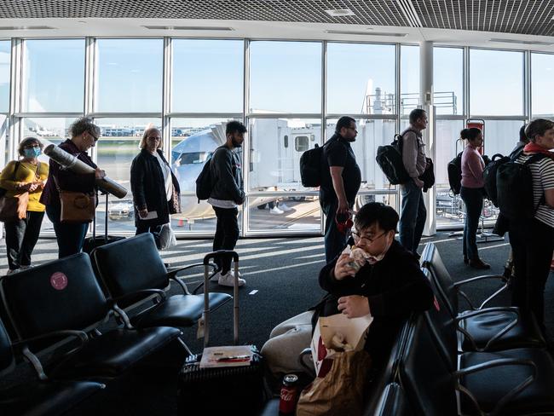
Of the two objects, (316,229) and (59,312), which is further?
(316,229)

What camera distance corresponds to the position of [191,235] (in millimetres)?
8562

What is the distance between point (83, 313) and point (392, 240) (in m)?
1.69

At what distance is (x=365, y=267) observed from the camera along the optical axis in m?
2.03

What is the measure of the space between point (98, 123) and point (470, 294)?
269 inches

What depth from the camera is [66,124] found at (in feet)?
28.3

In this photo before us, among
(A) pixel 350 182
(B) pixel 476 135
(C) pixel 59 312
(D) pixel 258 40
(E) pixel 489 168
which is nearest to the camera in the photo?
(C) pixel 59 312

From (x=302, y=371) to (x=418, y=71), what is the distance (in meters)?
7.79

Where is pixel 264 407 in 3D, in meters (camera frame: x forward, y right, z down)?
(1.82, -0.05, 0.76)

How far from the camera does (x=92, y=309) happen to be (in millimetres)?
2660

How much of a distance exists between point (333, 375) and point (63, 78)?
8.45 meters

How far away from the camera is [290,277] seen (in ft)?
17.9

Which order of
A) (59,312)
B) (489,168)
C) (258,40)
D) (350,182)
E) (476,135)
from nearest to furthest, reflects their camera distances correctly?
(59,312)
(489,168)
(350,182)
(476,135)
(258,40)

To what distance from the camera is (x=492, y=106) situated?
911cm

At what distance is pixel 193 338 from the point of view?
11.7 ft

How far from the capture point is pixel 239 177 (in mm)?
4824

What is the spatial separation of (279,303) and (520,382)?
2.65m

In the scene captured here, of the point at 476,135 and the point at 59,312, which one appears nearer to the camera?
the point at 59,312

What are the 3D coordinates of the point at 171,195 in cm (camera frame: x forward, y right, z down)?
(495, -108, -13)

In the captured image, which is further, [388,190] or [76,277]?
[388,190]

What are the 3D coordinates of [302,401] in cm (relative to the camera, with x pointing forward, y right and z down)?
(157, 8, 63)

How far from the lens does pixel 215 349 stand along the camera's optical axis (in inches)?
89.7

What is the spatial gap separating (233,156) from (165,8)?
2.69m
